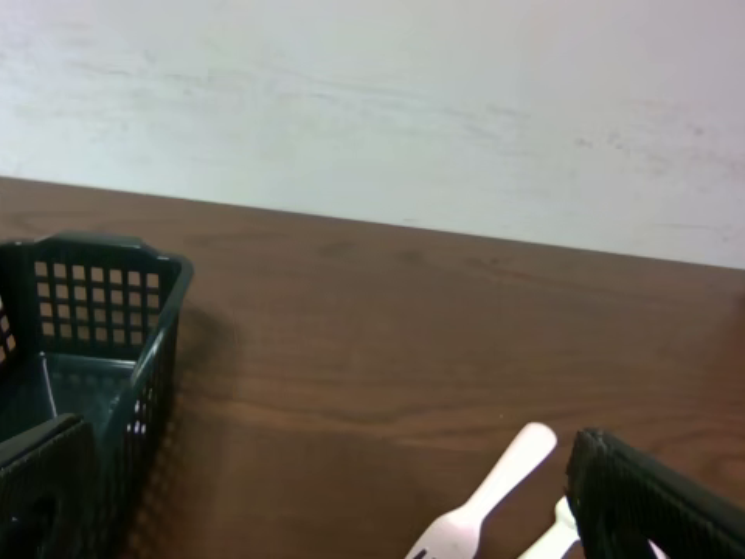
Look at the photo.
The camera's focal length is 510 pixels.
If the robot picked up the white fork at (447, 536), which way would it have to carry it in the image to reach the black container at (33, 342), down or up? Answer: Up
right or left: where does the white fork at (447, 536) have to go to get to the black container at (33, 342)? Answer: Left
